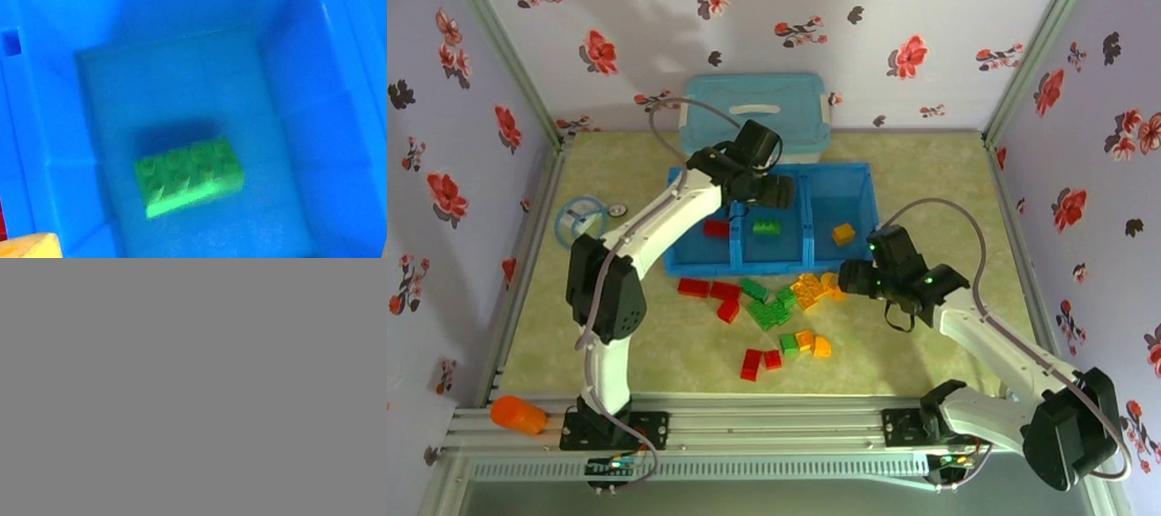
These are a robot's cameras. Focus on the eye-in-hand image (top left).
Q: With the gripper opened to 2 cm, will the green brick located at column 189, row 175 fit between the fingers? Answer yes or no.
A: No
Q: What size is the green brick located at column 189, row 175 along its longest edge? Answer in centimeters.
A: 6.4
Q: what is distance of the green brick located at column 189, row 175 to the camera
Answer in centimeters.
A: 22.5
